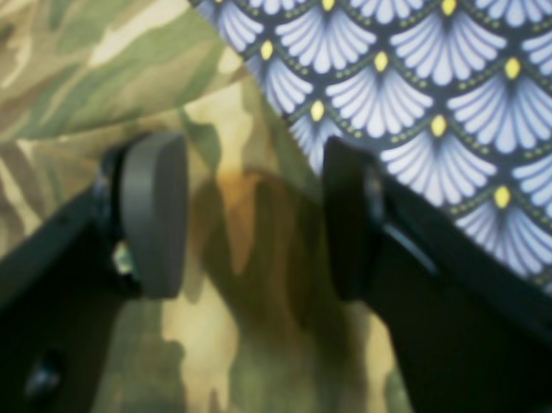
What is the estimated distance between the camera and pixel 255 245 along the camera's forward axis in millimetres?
141

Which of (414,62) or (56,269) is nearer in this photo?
(56,269)

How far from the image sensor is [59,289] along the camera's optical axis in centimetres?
6.8

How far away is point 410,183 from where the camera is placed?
5.86 inches

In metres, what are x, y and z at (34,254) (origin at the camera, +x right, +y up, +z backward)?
(-0.044, -0.009, -0.070)

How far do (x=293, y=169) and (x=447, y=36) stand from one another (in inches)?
3.13

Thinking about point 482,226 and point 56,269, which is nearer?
point 56,269

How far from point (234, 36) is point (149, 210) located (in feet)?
0.338

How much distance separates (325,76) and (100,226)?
106 mm

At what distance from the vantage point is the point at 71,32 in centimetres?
15.5

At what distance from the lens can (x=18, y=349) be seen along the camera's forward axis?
2.32 inches

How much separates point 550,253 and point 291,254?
92mm

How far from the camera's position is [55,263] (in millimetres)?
67

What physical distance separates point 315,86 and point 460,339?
0.364ft

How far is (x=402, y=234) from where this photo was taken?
0.257 ft

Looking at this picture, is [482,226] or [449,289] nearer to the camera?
[449,289]

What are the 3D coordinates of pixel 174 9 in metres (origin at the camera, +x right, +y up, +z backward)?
(-0.042, 0.081, -0.156)

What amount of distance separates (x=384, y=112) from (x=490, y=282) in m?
0.099

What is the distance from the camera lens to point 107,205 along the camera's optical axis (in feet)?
0.264

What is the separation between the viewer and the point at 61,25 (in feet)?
0.509

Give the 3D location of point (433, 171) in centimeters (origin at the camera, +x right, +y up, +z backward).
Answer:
(5.8, 1.3, -14.9)
